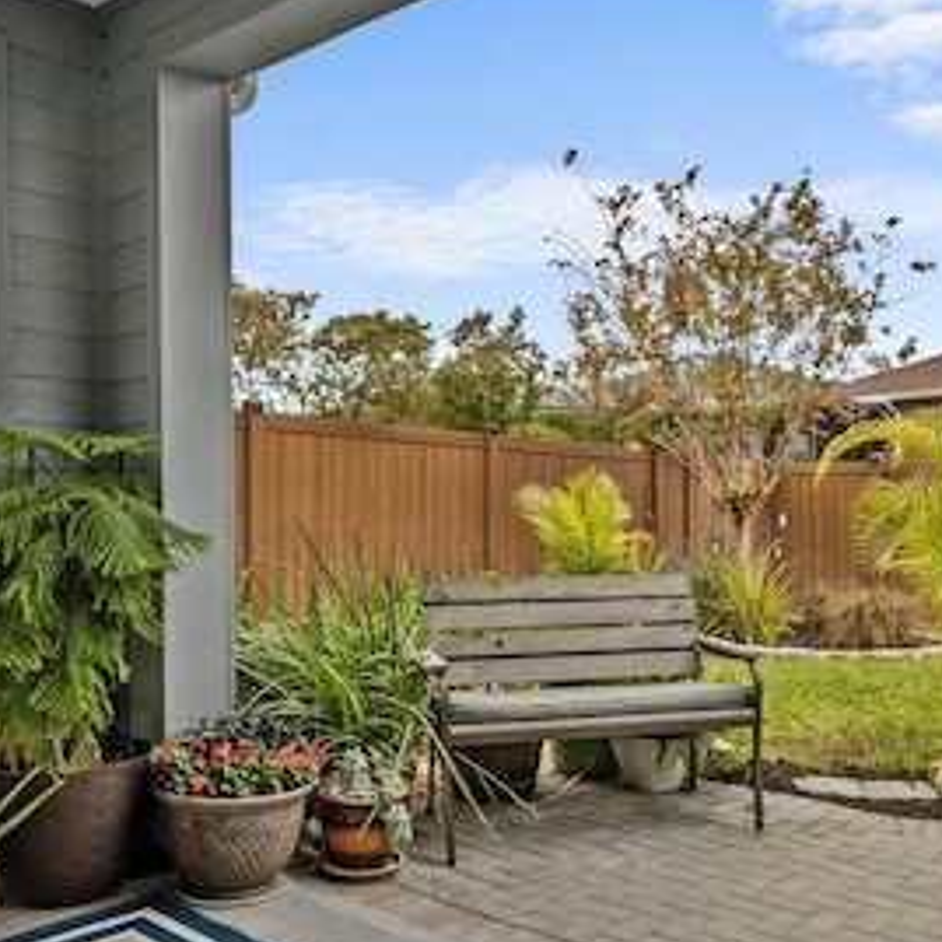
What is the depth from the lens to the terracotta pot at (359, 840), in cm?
354.9
